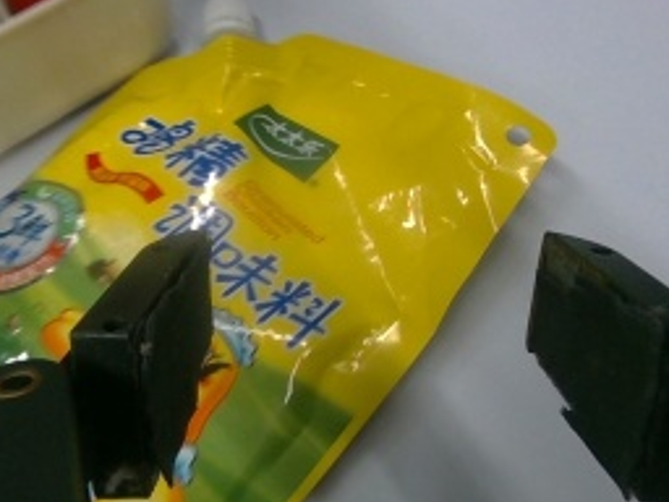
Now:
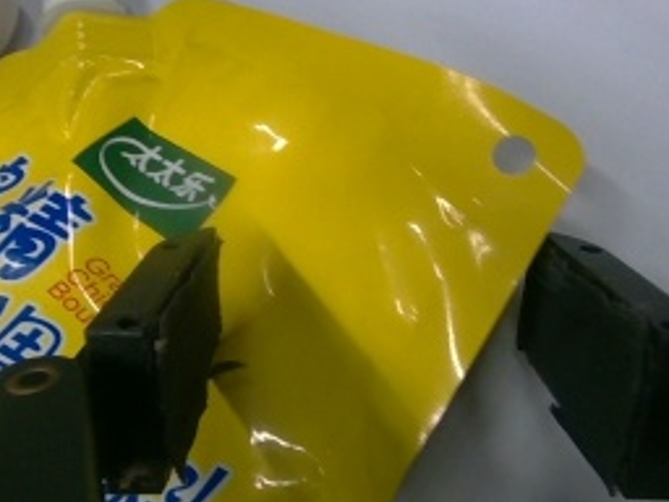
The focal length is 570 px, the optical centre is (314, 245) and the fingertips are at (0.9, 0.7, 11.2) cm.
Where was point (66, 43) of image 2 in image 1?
[219, 53]
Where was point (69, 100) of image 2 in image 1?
[223, 89]
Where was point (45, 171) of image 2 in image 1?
[211, 128]
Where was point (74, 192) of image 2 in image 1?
[236, 140]
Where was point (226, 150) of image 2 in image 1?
[331, 128]
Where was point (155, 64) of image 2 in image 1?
[280, 73]
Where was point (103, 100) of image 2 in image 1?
[246, 91]
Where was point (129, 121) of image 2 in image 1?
[264, 106]
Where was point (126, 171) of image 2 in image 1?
[265, 134]
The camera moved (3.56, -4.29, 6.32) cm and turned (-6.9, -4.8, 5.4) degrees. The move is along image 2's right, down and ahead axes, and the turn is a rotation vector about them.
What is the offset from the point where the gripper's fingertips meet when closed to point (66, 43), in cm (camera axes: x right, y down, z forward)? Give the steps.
Same point in image 1: (219, 53)
Lens distortion: small
With the camera's turn undone = (219, 53) rotated by (6.9, 4.8, -5.4) degrees = (243, -16)
Parallax in x = 243 - 66 = 177 px
Pixels from centre = 243 - 314 = -71 px
Depth = (focal length · move right - pixels from centre · move ahead) / parallax = (570 · 3.56 - (-71) · 6.32) / 177 = (2029.2 - (-448.72)) / 177 = 2477.92 / 177 = 14.0 cm
Right of the camera = (x - centre x) · depth / focal length = (66 - 314) · 14.0 / 570 = -6.1 cm
Down from the camera = (y - centre y) · depth / focal length = (43 - 245) · 14.0 / 570 = -5.0 cm
From the fingertips = (right, down, depth) - fingertips = (-6.1, -5.0, 14.0) - (0.9, 0.7, 11.2) = (-7.0, -5.7, 2.8) cm
If I closed now, would that point be between the fingertips? no
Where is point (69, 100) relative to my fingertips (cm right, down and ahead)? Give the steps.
Same point in image 1: (223, 89)
Lens distortion: small
With the camera's turn undone = (223, 89) rotated by (6.9, 4.8, -5.4) degrees = (251, 22)
Parallax in x = 251 - 69 = 182 px
Pixels from centre = 251 - 314 = -63 px
Depth = (focal length · move right - pixels from centre · move ahead) / parallax = (570 · 3.56 - (-63) · 6.32) / 182 = (2029.2 - (-398.16)) / 182 = 2427.36 / 182 = 13.3 cm
Right of the camera = (x - centre x) · depth / focal length = (69 - 314) · 13.3 / 570 = -5.7 cm
Down from the camera = (y - centre y) · depth / focal length = (100 - 245) · 13.3 / 570 = -3.4 cm
From the fingertips = (right, down, depth) - fingertips = (-5.7, -3.4, 13.3) - (0.9, 0.7, 11.2) = (-6.6, -4.1, 2.1) cm
If I closed now, would that point be between the fingertips? no
